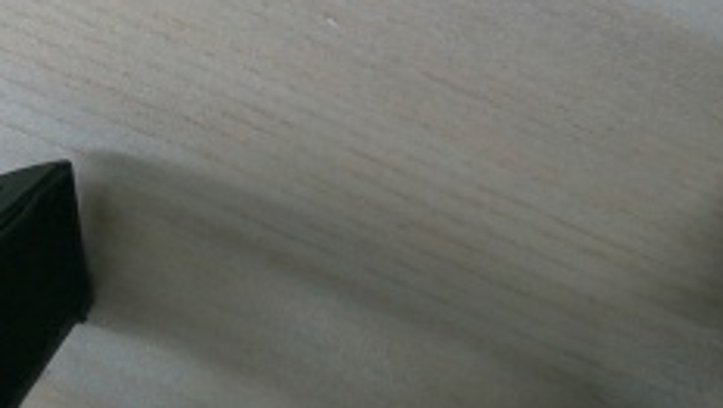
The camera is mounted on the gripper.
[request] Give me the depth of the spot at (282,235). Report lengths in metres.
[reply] 0.098
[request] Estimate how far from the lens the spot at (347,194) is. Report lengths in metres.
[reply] 0.097
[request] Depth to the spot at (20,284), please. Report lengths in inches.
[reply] 2.8
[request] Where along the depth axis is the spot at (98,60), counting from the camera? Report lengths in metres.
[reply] 0.094
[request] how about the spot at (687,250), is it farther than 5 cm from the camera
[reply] Yes.
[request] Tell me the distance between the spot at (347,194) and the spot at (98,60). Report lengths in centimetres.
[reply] 4.0
